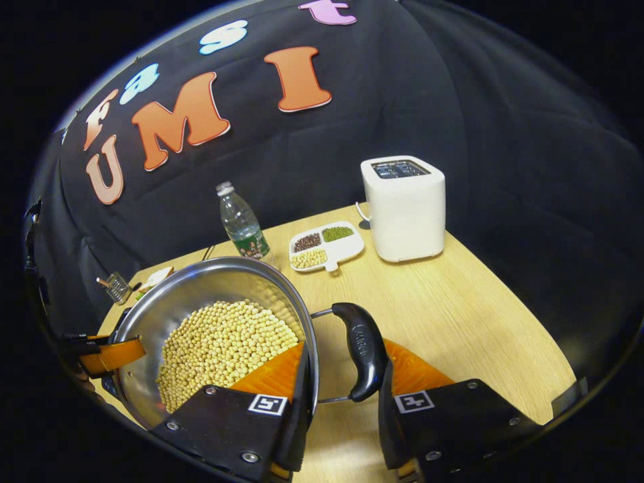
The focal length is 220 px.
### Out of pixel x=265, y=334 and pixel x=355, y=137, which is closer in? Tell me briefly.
pixel x=265, y=334

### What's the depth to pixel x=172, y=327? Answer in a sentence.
It's 225 millimetres away.

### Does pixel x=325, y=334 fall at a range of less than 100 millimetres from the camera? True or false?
false

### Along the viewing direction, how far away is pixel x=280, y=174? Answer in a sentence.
Its depth is about 635 millimetres.

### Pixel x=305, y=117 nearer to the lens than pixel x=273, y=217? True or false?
true

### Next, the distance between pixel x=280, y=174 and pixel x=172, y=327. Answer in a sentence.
That's roughly 557 millimetres.

